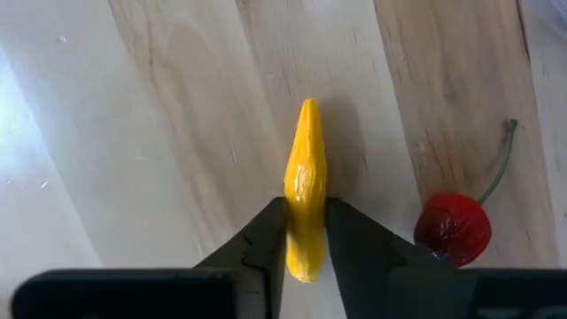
Could you figure out which of the red cherry at column 454, row 225 and pixel column 305, row 287 is farther away? Answer in JSON.
Answer:
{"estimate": "pixel column 305, row 287"}
Work out how far pixel column 239, row 155 is from the camera's viewpoint. Answer in centimeters. Answer in JSON.
Answer:
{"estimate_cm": 10.7}
How far are pixel column 103, row 94 and the red cherry at column 454, row 225 from each other, in centimeters? Answer in JSON.
Answer:
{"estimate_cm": 13.2}
How far is pixel column 239, row 155 located from pixel column 59, row 121, in centimeters? Answer in JSON.
Answer:
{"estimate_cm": 7.1}
Camera-to-pixel column 248, row 140 range, in centimeters? Answer in JSON.
Answer:
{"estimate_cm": 10.5}
Depth reading at pixel column 76, row 235, in centimeters? Answer in JSON.
Answer:
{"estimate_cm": 12.0}
the depth at pixel column 59, row 121, in centimeters? Answer in JSON.
Answer:
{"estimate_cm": 10.9}
